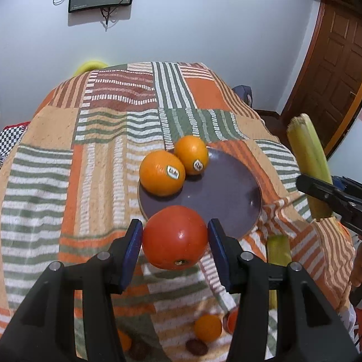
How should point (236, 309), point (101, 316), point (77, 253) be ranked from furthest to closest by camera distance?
point (77, 253)
point (236, 309)
point (101, 316)

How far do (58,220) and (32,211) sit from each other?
5.2cm

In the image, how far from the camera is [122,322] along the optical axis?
0.434 feet

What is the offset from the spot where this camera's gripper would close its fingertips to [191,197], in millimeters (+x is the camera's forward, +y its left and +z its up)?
(134, -21, 8)

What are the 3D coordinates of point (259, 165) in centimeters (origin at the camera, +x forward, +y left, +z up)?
(33.2, -16.5, 3.2)

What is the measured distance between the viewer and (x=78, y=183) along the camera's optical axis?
0.253 metres

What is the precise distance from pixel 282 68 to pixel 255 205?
2.011 metres

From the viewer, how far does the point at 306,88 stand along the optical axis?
53.15 inches

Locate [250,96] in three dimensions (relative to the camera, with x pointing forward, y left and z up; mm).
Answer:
(1272, -606, 729)

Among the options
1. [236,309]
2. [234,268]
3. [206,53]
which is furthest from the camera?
[206,53]

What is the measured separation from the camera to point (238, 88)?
1.283 m

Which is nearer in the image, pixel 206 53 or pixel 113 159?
pixel 113 159

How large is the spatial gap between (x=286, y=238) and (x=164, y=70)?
584 mm

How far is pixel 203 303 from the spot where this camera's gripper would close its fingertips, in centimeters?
11.6

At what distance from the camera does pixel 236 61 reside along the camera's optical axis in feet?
3.947

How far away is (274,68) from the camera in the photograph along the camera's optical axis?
4.408 ft

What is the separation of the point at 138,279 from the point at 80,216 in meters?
0.127

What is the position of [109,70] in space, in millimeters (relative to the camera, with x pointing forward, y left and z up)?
(410, 220, 341)

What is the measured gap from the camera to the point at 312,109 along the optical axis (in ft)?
4.537

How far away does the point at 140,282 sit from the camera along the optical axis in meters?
0.168

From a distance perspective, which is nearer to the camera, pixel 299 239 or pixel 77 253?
pixel 77 253

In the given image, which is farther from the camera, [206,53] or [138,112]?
[206,53]

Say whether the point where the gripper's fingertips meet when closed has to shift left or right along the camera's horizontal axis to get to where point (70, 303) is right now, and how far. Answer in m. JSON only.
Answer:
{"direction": "left", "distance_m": 0.047}

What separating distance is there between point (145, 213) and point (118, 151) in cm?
13.1

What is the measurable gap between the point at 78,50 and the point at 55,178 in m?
1.084

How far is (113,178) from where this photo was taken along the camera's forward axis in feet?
0.815

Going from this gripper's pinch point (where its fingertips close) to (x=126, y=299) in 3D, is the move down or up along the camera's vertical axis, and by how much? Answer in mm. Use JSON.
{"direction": "down", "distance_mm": 103}
